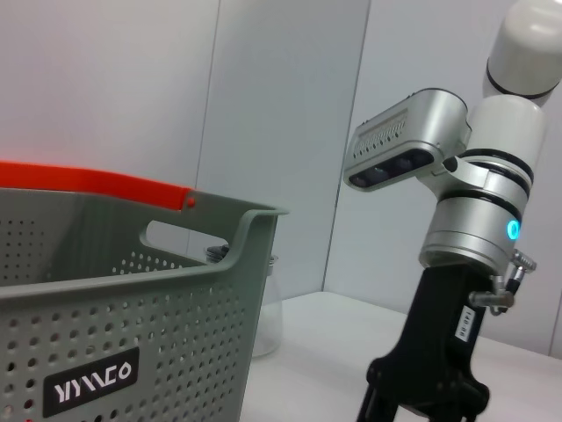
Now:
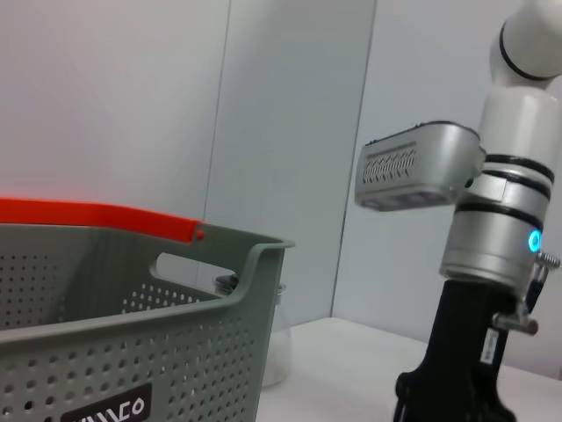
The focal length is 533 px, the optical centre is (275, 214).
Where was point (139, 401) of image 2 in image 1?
[126, 365]
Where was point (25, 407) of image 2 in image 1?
[7, 368]
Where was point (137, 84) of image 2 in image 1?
[127, 47]
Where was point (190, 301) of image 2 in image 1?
[180, 268]
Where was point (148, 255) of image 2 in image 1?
[138, 223]
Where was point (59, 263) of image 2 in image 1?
[46, 229]
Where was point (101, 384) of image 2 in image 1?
[86, 347]
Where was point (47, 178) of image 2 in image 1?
[34, 141]
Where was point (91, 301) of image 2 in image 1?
[80, 268]
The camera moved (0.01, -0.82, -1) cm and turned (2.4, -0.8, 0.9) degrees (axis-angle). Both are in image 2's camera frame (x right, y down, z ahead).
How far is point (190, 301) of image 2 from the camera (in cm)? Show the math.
Match in image 1: (180, 268)
Lens distortion: small
With the camera's turn undone = (180, 268) rotated by (-2.4, 0.8, -0.9) degrees = (188, 292)
Shift in y = 292 - 301 = -9 px, too small to triangulate
Estimated depth ≈ 50.5 cm
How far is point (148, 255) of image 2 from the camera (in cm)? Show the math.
Match in image 1: (138, 223)
Lens distortion: small
With the camera's turn undone = (138, 223) rotated by (-2.4, 0.8, -0.9) degrees = (146, 247)
Shift in y = 247 - 255 = -8 px, too small to triangulate
Estimated depth ≈ 53.6 cm
